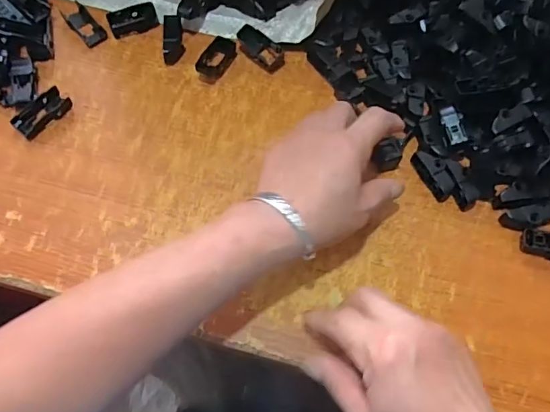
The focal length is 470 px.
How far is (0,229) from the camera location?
0.391 meters

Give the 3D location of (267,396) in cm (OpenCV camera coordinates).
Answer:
(-1.2, 31.3, 78.7)

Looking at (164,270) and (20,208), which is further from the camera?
(20,208)

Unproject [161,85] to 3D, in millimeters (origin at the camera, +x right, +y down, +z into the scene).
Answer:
(-113, -121, 464)

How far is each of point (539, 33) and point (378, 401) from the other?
0.366 metres

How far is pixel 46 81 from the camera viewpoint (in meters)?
0.456

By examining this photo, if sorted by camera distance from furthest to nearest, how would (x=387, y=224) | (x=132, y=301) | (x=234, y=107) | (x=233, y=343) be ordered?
(x=234, y=107)
(x=387, y=224)
(x=233, y=343)
(x=132, y=301)

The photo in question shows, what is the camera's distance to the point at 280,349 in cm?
36.2

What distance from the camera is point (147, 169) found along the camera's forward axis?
422 millimetres

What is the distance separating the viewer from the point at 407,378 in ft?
0.865

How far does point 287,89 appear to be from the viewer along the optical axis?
1.543 ft

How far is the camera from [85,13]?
19.33 inches

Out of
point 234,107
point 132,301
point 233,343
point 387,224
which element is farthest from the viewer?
point 234,107

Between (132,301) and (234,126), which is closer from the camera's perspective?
(132,301)

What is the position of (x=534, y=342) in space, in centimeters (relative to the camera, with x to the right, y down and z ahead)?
(20.0, 10.5, 37.7)

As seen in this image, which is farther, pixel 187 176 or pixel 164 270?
pixel 187 176

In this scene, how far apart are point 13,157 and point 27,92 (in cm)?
7.1

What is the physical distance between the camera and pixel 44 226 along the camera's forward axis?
39.5cm

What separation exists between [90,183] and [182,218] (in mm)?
89

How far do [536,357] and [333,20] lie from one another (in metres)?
0.357

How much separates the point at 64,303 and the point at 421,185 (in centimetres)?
31.0

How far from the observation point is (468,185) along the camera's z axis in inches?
16.29

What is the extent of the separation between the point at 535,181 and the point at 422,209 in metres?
0.099
